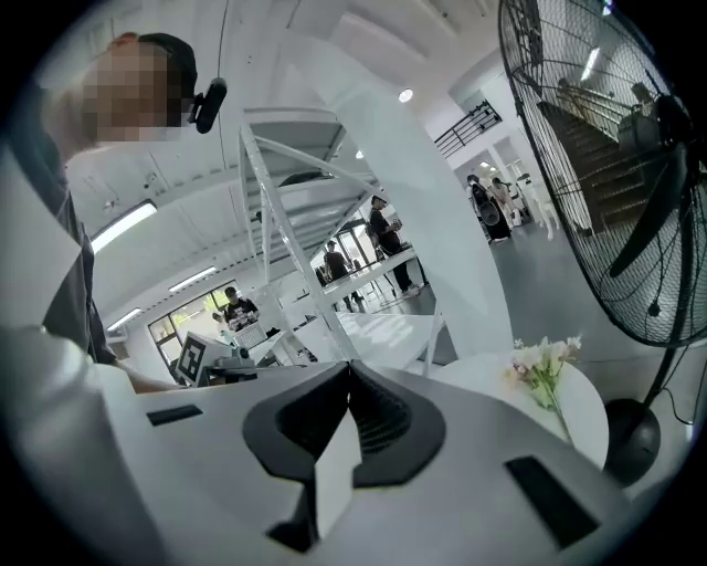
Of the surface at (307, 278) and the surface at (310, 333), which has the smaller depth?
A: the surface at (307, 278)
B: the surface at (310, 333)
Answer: A
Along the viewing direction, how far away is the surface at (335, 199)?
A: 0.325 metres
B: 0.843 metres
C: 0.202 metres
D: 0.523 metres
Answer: B
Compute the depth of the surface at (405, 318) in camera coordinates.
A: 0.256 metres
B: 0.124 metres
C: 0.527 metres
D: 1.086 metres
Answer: D
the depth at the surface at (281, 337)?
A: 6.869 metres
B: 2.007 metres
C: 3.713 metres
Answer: B
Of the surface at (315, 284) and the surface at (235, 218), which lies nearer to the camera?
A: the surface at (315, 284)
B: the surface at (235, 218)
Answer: A
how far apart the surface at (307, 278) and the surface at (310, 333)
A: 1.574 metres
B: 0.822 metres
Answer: A
